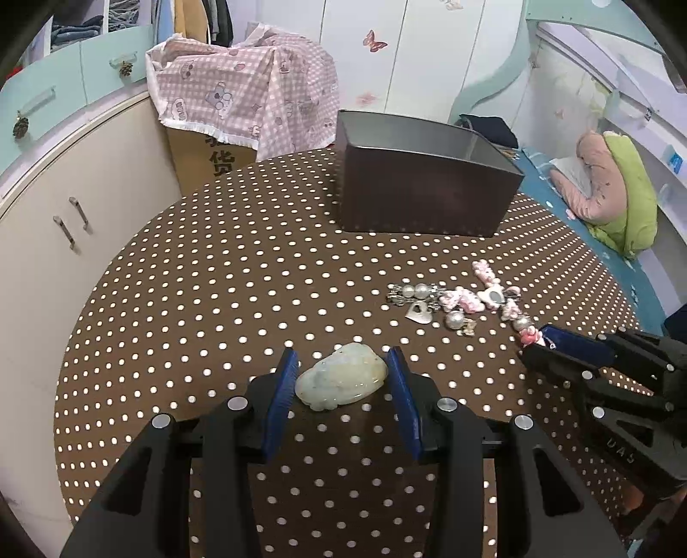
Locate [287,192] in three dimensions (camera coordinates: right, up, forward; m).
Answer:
(-0.051, 0.086, 0.224)

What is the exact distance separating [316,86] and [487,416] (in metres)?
1.14

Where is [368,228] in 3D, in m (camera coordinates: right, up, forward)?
(0.018, 0.044, 0.195)

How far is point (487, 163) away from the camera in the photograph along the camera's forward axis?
20.5 cm

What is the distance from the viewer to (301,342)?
139 millimetres

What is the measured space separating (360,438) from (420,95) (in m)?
1.59

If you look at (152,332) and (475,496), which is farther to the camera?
(152,332)

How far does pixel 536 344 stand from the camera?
0.13 meters

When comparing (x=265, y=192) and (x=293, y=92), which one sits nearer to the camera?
(x=265, y=192)

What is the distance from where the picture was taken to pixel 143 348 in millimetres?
122

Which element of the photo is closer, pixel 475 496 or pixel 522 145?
pixel 475 496

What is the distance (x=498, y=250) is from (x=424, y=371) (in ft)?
0.45

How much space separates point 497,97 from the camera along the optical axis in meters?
1.04

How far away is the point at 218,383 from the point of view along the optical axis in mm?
119

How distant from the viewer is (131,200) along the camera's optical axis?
606 millimetres

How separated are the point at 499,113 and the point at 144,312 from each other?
5.837ft

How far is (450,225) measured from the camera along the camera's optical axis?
0.20m
